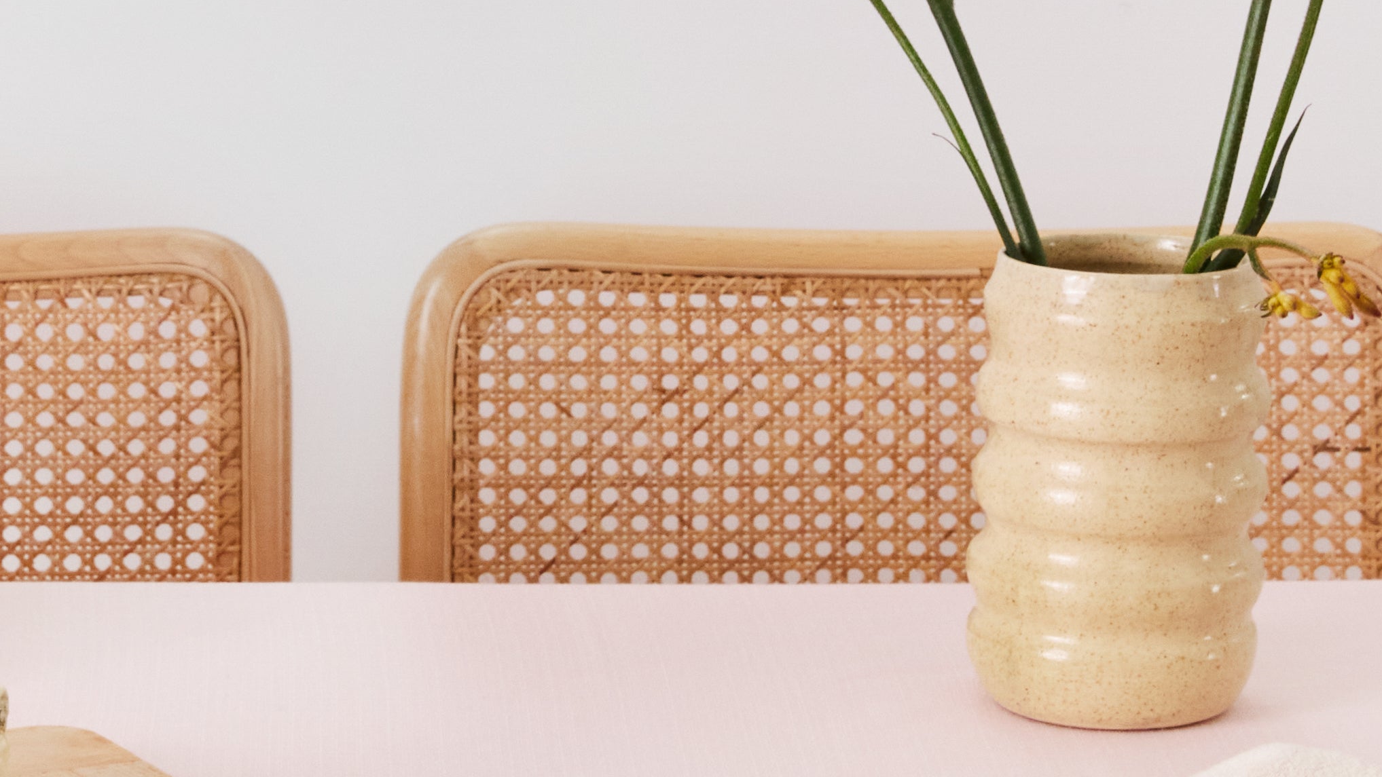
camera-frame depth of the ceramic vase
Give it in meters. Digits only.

1.33

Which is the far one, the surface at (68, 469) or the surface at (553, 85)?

surface at (553, 85)

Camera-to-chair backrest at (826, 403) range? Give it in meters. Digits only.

1.89

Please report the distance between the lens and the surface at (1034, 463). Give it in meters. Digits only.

1.35

